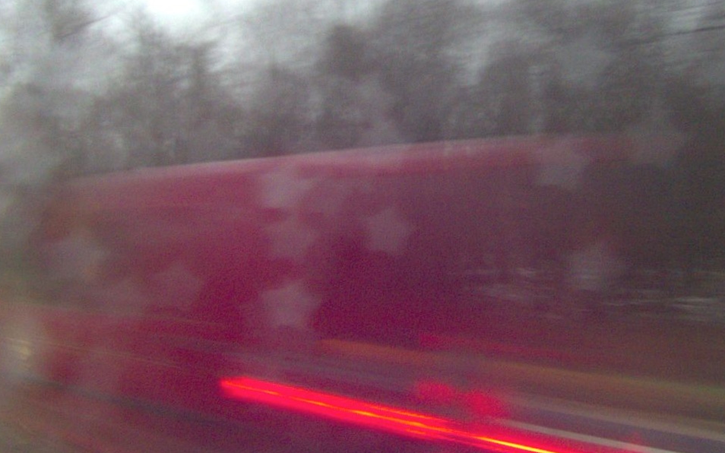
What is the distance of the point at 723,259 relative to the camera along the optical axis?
204 centimetres

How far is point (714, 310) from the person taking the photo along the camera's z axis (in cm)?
203

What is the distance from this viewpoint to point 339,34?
2.42 meters

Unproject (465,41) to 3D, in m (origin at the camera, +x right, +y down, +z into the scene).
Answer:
(0.32, -0.56, 2.35)

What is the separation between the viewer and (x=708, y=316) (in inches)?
80.7

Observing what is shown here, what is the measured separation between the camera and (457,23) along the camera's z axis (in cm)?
236

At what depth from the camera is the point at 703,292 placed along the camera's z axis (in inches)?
80.7

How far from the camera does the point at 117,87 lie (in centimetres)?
3067

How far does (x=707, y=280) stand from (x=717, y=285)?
0.03 m

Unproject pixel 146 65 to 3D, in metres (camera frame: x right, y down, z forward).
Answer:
(-10.05, -7.26, 34.64)

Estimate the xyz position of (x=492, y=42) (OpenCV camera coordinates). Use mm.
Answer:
(404, -563, 2382)

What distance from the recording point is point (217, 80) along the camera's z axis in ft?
99.7

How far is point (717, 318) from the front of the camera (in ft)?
6.67
